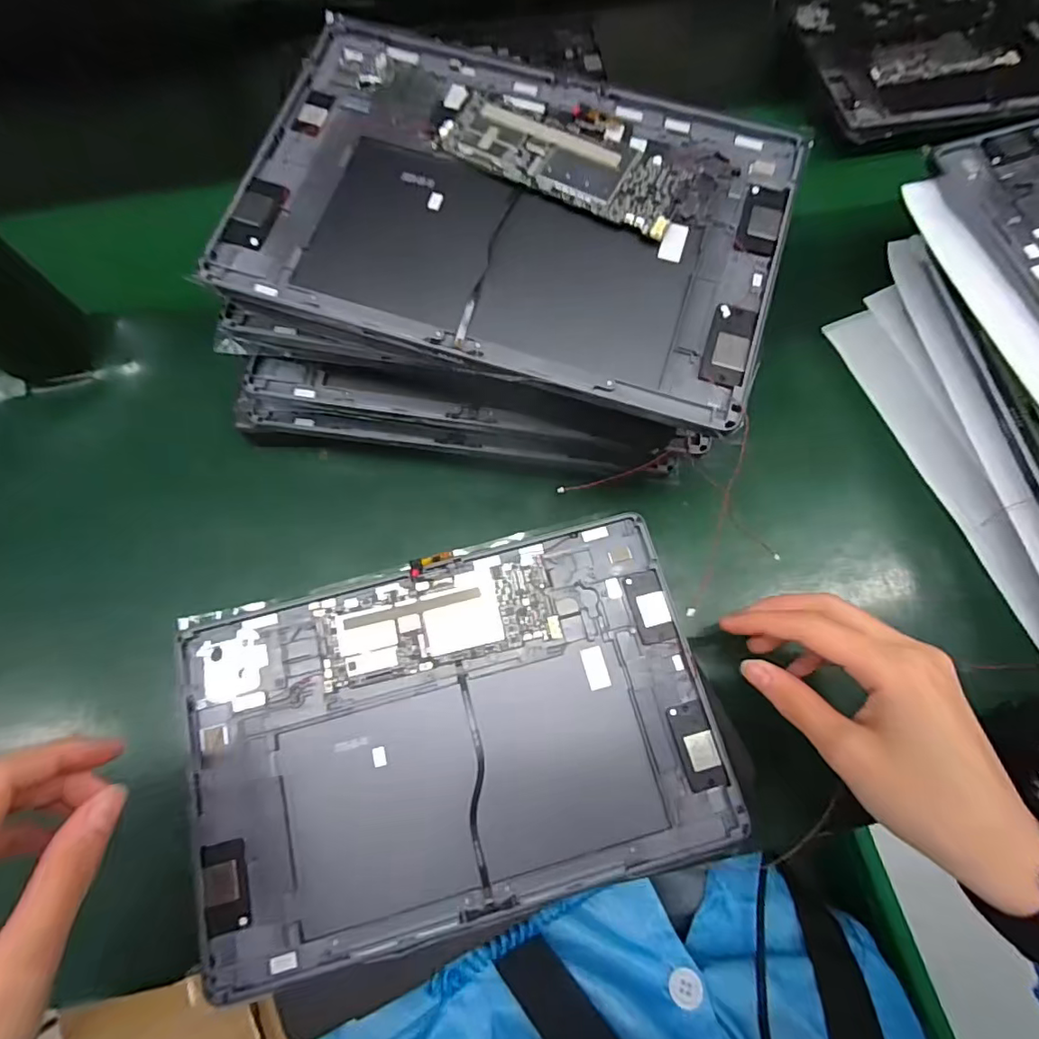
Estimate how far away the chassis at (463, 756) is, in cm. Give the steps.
Endpoints: (192, 820), (701, 674)
True size ≈ 26.8 cm
Size in the image = √((701 - 192)² + (820 - 674)²) = 530 px
Focal length ≈ 540 px
Depth = focal length · true size / size in the image = 540 · 26.8 / 530 = 27.3 cm
